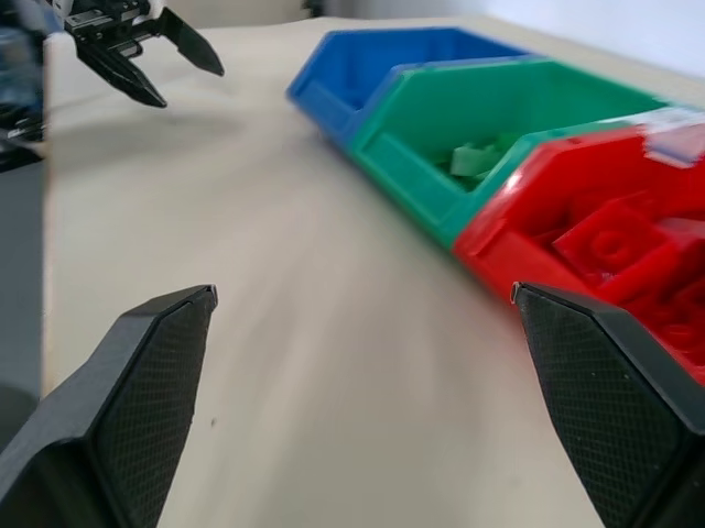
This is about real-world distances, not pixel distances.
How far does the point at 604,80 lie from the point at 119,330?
0.350 m

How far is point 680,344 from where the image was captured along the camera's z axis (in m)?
0.180

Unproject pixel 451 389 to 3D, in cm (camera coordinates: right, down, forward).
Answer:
(4.5, 5.5, 18.8)

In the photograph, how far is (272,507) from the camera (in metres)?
0.147

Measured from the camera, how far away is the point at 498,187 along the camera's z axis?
0.711 ft

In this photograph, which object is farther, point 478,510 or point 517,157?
point 517,157

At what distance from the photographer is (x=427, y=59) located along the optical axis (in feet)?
1.379

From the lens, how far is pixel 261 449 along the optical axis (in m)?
0.163

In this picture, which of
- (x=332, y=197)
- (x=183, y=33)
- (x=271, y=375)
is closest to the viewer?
(x=271, y=375)

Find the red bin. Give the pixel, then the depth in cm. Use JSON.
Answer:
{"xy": [573, 235], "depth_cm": 19.8}

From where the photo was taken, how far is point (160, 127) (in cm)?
38.0

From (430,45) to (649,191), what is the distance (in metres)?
0.256

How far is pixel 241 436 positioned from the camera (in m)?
0.167

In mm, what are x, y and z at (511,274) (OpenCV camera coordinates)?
(78, 6, 206)

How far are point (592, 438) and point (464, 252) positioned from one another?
0.152m

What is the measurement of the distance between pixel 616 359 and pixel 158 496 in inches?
2.96

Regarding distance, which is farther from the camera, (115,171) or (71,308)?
(115,171)

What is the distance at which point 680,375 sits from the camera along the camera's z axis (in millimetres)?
62
